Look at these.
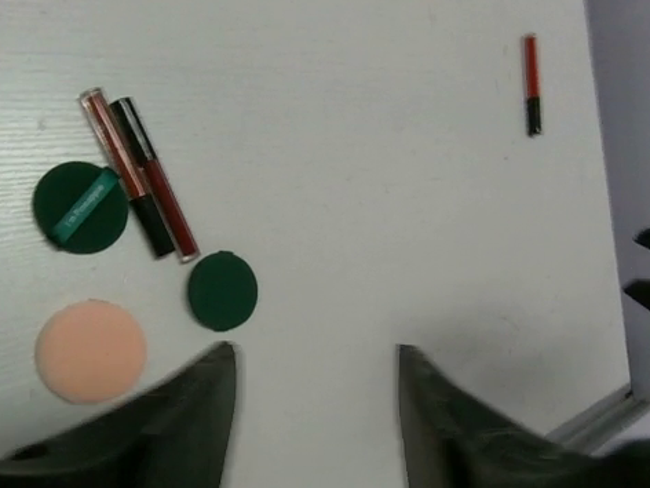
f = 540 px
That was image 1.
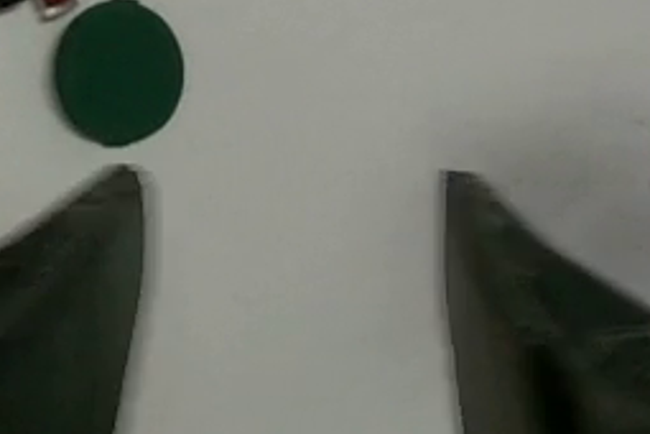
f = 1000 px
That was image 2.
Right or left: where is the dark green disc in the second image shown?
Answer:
left
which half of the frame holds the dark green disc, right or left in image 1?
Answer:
left
